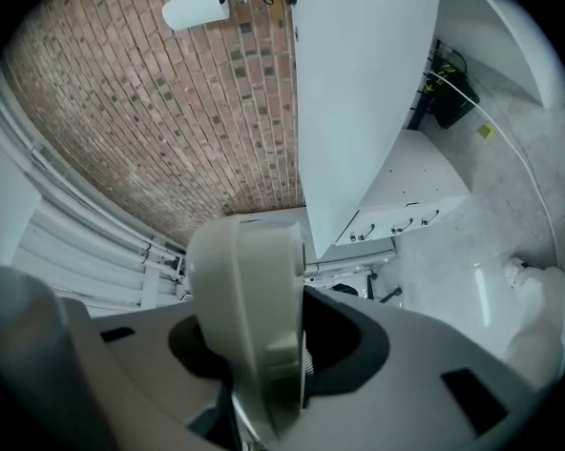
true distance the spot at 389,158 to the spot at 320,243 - 44.4 centimeters
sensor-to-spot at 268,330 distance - 6.5 centimeters
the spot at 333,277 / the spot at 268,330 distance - 158.2 centimeters
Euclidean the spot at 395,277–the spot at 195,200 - 181.7 centimeters
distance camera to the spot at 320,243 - 57.9 centimeters
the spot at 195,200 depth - 109.1 centimeters
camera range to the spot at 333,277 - 145.7 centimeters
